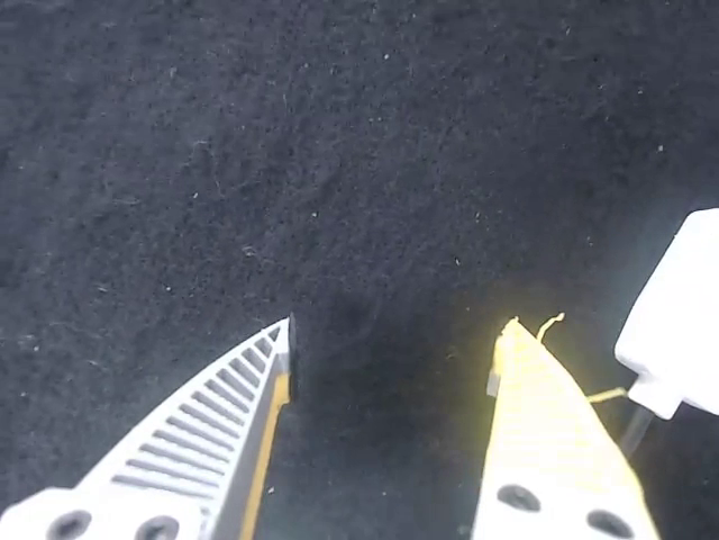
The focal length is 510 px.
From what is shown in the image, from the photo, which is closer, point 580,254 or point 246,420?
point 246,420

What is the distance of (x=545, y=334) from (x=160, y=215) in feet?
0.361

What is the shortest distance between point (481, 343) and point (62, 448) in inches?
4.54

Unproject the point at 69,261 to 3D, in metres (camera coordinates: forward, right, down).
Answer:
(0.135, -0.073, 0.000)

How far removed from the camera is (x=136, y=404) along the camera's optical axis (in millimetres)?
136

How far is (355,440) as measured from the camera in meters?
0.140

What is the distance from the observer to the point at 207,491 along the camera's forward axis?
0.258ft

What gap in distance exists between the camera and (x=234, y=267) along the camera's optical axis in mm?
137

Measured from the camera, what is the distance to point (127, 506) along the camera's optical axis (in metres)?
0.071

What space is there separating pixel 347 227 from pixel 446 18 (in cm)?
6.4

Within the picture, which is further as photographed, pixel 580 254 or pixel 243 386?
pixel 580 254

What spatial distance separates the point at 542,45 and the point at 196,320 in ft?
0.398

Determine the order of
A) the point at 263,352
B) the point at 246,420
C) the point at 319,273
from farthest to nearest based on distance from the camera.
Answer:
the point at 319,273 > the point at 263,352 > the point at 246,420

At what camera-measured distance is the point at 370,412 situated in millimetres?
140

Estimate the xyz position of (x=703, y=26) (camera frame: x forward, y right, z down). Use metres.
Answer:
(0.147, 0.103, -0.068)

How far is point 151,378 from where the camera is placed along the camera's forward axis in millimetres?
136

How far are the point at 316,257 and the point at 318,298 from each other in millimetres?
11

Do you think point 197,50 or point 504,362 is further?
point 197,50

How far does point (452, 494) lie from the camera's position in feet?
0.463

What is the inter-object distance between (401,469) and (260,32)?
12.5cm

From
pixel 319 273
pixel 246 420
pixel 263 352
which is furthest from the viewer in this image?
pixel 319 273

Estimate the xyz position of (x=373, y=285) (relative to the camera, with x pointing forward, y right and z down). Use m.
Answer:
(0.140, 0.007, 0.006)

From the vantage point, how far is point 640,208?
14.5 centimetres
